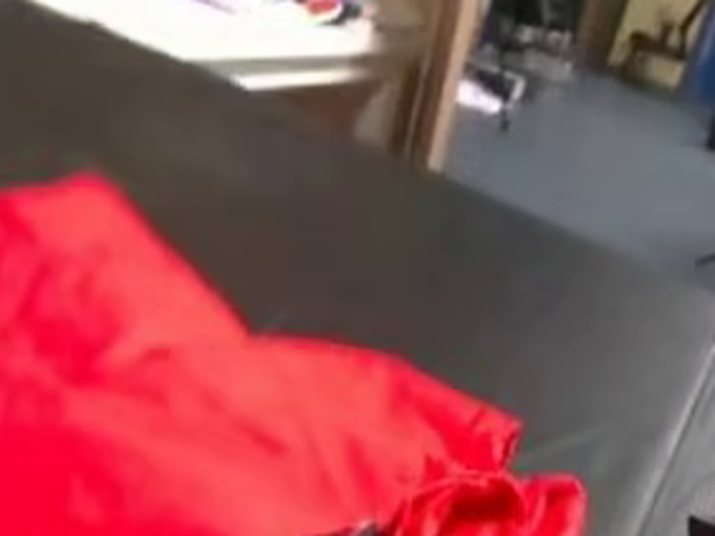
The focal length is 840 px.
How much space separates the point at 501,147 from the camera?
12.897 feet

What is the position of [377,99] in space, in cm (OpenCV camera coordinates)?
(3.4, -24.1, 124.3)

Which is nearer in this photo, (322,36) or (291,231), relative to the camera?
(291,231)

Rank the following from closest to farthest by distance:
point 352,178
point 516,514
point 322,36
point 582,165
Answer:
point 516,514 → point 352,178 → point 322,36 → point 582,165

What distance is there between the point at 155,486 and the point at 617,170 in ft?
13.585

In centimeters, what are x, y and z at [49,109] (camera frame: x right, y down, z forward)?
(-17.7, -9.1, 53.3)

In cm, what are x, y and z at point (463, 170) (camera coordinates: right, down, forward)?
(44.6, -39.8, 346.2)

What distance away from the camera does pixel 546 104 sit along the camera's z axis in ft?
16.485

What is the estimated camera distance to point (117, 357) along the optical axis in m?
0.275

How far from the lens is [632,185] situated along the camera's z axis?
3.921m

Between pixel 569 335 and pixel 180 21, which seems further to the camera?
pixel 180 21

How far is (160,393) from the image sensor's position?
0.860ft

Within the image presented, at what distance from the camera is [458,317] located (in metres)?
0.411

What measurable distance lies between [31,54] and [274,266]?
1.007 ft

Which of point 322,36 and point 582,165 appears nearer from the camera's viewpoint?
point 322,36

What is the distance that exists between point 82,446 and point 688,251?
10.785ft

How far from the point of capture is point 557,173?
12.353ft

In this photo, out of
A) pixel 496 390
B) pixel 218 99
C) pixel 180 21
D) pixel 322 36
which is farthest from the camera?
pixel 322 36

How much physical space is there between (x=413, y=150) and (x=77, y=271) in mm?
906

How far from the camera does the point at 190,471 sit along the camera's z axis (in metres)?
0.236

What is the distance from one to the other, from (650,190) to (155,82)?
11.901ft

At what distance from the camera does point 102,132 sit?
52.2 cm

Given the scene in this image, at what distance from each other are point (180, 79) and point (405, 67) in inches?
23.86
